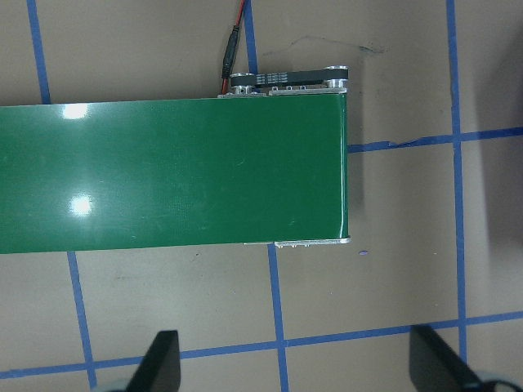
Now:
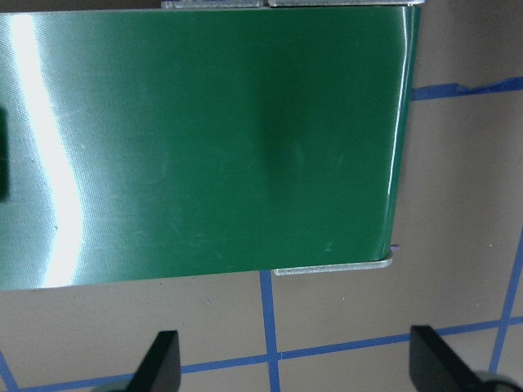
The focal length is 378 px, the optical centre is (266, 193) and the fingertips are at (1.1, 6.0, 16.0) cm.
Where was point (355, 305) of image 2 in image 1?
[341, 300]
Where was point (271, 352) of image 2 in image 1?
[280, 339]
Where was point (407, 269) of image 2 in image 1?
[376, 272]
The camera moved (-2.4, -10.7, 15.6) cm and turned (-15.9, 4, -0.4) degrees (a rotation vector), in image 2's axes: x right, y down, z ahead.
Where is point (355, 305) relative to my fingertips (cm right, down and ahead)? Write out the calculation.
Match in image 1: (341, 300)
Lens distortion: small
Corrected for the turn = (341, 300) rotated by (15.9, -4, 0.4) degrees = (311, 192)
Shift in y = 192 - 305 = -113 px
Pixels from centre = 192 - 193 = -1 px
Depth = (focal length * move down - pixels from centre * move ahead) / shift = (378 * (-10.7) - (-1) * 15.6) / (-113) = (-4044.6 - (-15.6)) / (-113) = -4029 / (-113) = 35.7 cm
Right of the camera = (x - centre x) * depth / focal length = (355 - 266) * 35.7 / 378 = 8.4 cm
Down from the camera = (y - centre y) * depth / focal length = (305 - 193) * 35.7 / 378 = 10.6 cm
From the fingertips = (right, down, depth) - fingertips = (8.4, 10.6, 35.7) - (1.1, 6.0, 16.0) = (7.3, 4.6, 19.7) cm
Between the fingers? no
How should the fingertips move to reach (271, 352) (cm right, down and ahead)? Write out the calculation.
Match in image 1: (280, 339)
Lens distortion: small
Corrected for the turn = (280, 339) rotated by (15.9, -4, 0.4) degrees = (253, 227)
Shift in y = 227 - 352 = -125 px
Pixels from centre = 227 - 193 = 34 px
Depth = (focal length * move down - pixels from centre * move ahead) / shift = (378 * (-10.7) - 34 * 15.6) / (-125) = (-4044.6 - 530.4) / (-125) = -4575 / (-125) = 36.6 cm
Right of the camera = (x - centre x) * depth / focal length = (271 - 266) * 36.6 / 378 = 0.5 cm
Down from the camera = (y - centre y) * depth / focal length = (352 - 193) * 36.6 / 378 = 15.4 cm
From the fingertips = (right, down, depth) - fingertips = (0.5, 15.4, 36.6) - (1.1, 6.0, 16.0) = (-0.6, 9.4, 20.6) cm
Between the fingers? no
